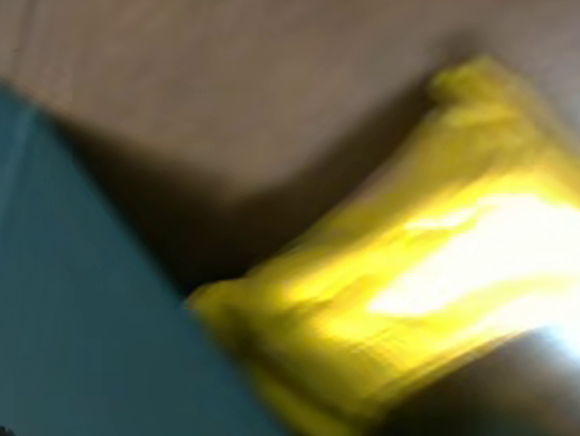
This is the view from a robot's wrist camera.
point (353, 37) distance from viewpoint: 0.147 meters
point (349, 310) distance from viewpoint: 0.164 meters
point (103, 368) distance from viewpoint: 0.190 meters
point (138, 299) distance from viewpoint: 0.172 meters
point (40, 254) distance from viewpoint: 0.201 meters
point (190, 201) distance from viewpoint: 0.182 meters
